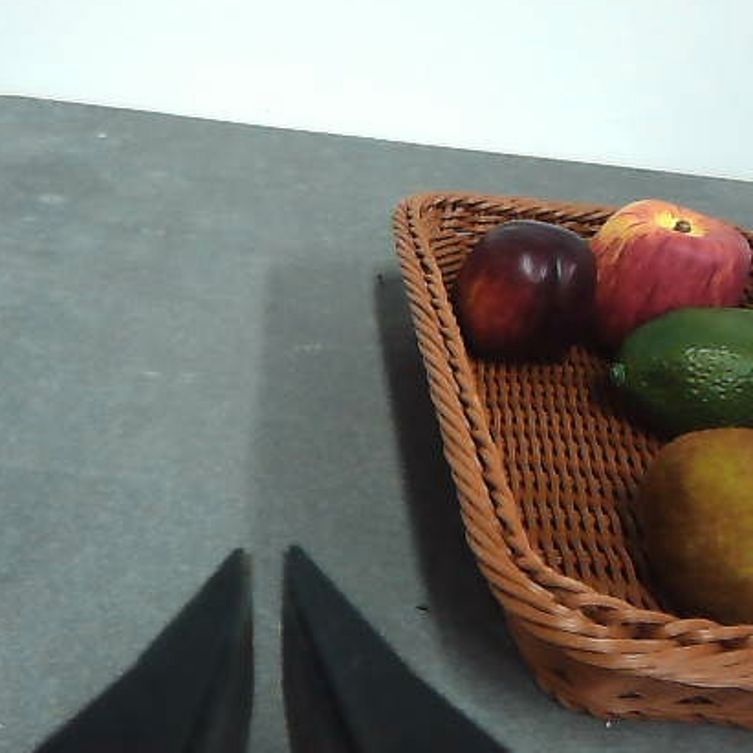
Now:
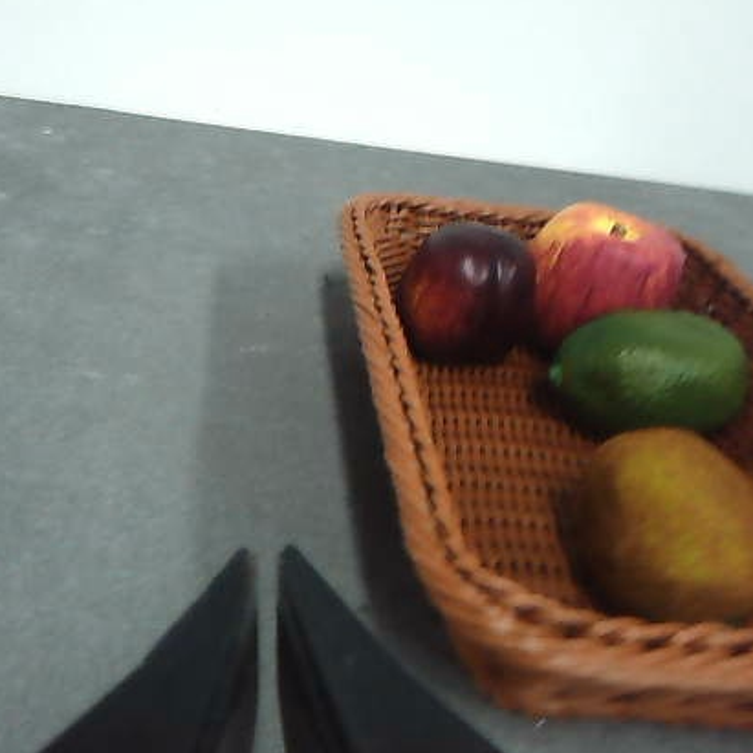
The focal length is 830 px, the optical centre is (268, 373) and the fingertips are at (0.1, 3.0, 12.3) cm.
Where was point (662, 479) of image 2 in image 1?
[733, 478]
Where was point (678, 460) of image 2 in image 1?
[750, 459]
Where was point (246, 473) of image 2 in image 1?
[302, 471]
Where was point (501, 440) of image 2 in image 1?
[561, 439]
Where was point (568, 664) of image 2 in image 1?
[639, 664]
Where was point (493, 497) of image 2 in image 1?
[555, 496]
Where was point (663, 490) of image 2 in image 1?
[734, 489]
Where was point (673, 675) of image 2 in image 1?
[748, 677]
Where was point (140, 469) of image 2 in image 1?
[197, 466]
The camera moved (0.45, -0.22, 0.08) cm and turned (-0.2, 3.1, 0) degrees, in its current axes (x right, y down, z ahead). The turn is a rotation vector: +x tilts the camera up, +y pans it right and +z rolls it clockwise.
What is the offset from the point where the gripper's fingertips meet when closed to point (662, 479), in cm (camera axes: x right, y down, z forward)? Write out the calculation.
Match in image 1: (733, 478)
Lens distortion: small
With the camera's turn undone = (733, 478) rotated by (0.2, -3.1, 0) degrees = (675, 472)
Shift in x = 675 - 662 = 13 px
Pixels from centre = 675 - 268 = 407 px
Depth = (focal length * move right - pixels from centre * move ahead) / shift = (830 * 0.45 - 407 * 0.08) / 13 = (373.5 - 32.56) / 13 = 340.94 / 13 = 26.2 cm
Right of the camera = (x - centre x) * depth / focal length = (662 - 268) * 26.2 / 830 = 12.4 cm
Down from the camera = (y - centre y) * depth / focal length = (479 - 373) * 26.2 / 830 = 3.3 cm
Offset = (right, down, depth) - fingertips = (12.4, 3.3, 26.2) - (0.1, 3.0, 12.3) = (12.3, 0.3, 13.9) cm
If I closed now, would that point be between the fingertips? no
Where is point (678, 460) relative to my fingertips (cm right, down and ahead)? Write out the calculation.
Match in image 1: (750, 459)
Lens distortion: small, but there's too little parallax to triangulate reliably
Depth ~ 27.3 cm
Right of the camera = (x - centre x) * depth / focal length = (678 - 268) * 27.3 / 830 = 13.5 cm
Down from the camera = (y - centre y) * depth / focal length = (460 - 373) * 27.3 / 830 = 2.9 cm
Offset = (right, down, depth) - fingertips = (13.5, 2.9, 27.3) - (0.1, 3.0, 12.3) = (13.4, -0.1, 15.0) cm
If I closed now, would that point be between the fingertips? no
